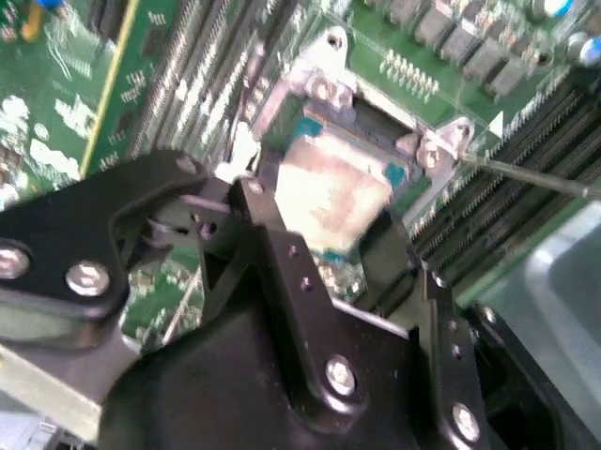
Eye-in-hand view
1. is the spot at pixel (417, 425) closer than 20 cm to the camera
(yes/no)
Yes.
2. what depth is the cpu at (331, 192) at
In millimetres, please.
145 mm.
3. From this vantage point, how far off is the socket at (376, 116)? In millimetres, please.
135 mm.
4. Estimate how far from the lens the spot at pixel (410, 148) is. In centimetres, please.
14.0 cm.
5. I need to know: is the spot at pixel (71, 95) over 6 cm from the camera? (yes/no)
Yes.
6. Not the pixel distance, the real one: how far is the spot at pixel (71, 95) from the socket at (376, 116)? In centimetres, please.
11.5 cm.
